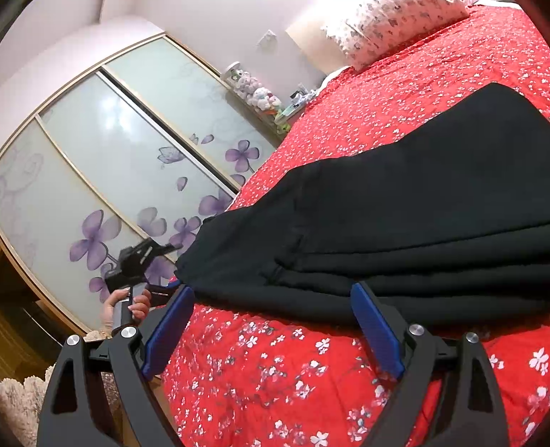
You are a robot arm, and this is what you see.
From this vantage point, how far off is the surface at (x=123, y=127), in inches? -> 51.4 in.
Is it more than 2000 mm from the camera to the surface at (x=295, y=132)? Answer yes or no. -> no
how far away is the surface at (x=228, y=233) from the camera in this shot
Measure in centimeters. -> Looks like 37.5 cm.
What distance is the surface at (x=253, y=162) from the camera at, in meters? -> Approximately 1.980 m.
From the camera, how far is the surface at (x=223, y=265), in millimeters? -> About 319 mm from the camera.
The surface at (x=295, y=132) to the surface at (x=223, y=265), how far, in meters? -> I get 0.668 m.
